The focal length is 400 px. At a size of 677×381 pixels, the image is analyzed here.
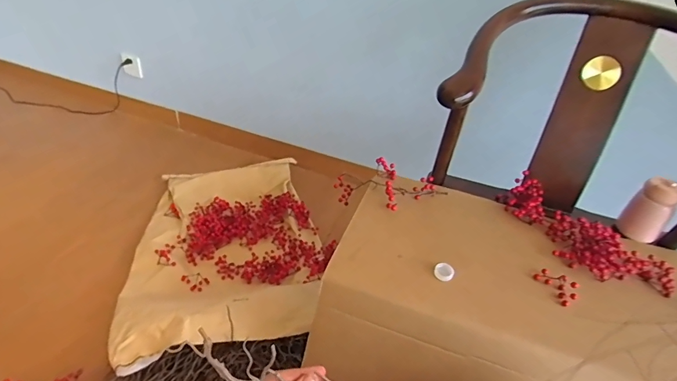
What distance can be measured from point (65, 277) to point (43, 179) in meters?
0.430

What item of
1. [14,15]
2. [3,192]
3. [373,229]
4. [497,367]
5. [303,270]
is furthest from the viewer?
[14,15]

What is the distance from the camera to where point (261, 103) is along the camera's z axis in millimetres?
1569

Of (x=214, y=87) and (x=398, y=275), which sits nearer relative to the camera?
(x=398, y=275)

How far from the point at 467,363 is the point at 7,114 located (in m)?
2.088

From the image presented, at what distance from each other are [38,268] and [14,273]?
6.0 cm

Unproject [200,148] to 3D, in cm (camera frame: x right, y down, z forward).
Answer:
(-58.9, -17.6, 170.7)

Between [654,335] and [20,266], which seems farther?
[20,266]

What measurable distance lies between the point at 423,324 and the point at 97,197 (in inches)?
50.44

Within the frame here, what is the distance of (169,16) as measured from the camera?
145.6 cm

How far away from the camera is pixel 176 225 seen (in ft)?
4.022

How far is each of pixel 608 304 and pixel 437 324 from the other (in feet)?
1.005

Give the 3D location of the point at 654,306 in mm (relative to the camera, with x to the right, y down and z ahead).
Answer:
(558, 205, 710)

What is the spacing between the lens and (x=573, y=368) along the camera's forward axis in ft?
2.060

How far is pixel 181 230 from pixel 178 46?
29.45 inches

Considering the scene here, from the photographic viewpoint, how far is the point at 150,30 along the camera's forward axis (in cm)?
151.9

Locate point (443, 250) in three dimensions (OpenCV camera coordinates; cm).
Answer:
(19.9, 11.3, 76.2)

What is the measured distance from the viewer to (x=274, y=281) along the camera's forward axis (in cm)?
113.2

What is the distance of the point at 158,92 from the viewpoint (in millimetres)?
1660

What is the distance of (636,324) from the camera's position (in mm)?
666

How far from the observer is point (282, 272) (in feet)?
3.792

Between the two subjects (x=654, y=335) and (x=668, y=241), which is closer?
(x=654, y=335)

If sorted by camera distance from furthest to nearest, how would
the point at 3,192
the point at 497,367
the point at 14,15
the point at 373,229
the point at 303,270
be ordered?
1. the point at 14,15
2. the point at 3,192
3. the point at 303,270
4. the point at 373,229
5. the point at 497,367
